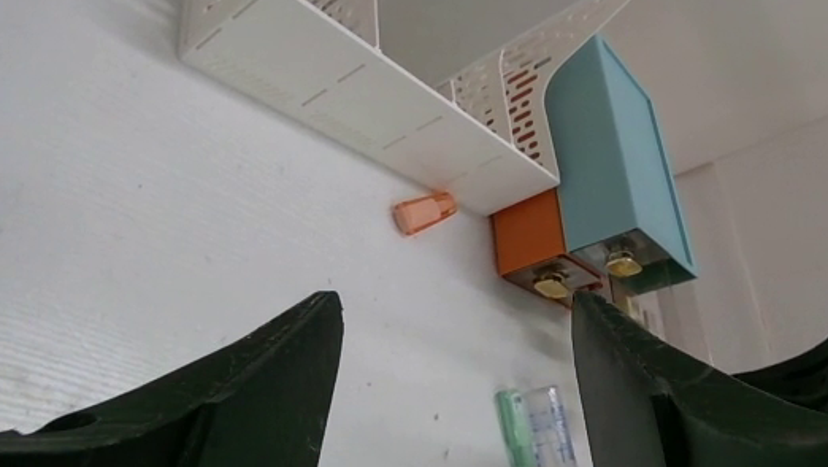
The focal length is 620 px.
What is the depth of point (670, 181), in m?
0.69
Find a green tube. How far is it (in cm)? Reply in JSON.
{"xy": [513, 416], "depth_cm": 52.6}
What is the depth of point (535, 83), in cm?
62.2
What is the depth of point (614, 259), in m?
0.56
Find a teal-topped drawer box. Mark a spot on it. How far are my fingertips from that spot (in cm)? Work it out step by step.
Where the fingertips would meet: at (452, 304), depth ≈ 14.9 cm
Teal-topped drawer box: at (622, 218), depth ≈ 53.8 cm
Ahead = object depth − fingertip depth = 53.8 − 14.9 = 38.9 cm
Right of the fingertips ≈ 13.2 cm
Down from the fingertips ≈ -3.2 cm
Total distance = √(ahead² + right² + down²) = √(38.9² + 13.2² + (-3.2)²) = 41.2 cm
